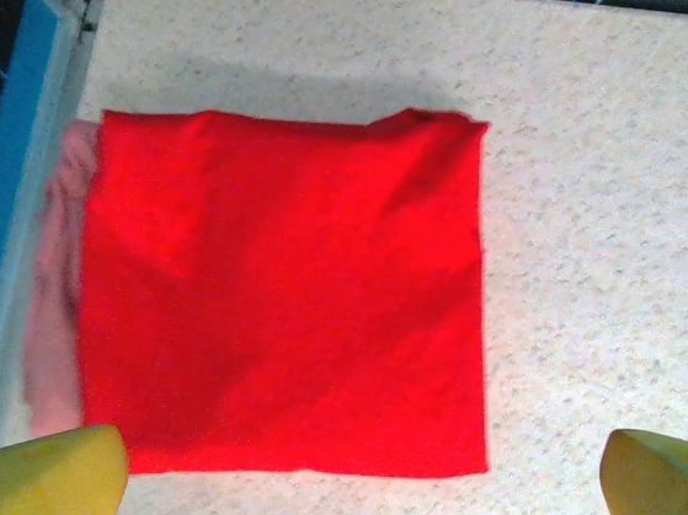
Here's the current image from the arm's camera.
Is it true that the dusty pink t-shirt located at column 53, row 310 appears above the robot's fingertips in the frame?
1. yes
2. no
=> 1. yes
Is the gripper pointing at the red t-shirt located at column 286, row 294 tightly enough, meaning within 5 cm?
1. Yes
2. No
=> 2. No
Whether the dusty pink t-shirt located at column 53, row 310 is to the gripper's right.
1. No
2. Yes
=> 1. No
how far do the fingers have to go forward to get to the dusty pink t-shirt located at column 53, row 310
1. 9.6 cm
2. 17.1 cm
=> 2. 17.1 cm
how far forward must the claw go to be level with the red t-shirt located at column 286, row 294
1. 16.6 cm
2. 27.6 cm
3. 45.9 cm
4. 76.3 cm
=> 1. 16.6 cm
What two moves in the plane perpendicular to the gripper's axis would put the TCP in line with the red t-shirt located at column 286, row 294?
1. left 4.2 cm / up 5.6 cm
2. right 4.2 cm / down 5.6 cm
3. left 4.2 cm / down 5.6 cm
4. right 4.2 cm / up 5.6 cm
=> 3. left 4.2 cm / down 5.6 cm
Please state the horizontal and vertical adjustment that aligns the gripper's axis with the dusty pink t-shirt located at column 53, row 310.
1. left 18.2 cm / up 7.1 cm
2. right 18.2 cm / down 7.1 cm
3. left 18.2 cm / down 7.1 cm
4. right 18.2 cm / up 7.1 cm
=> 3. left 18.2 cm / down 7.1 cm
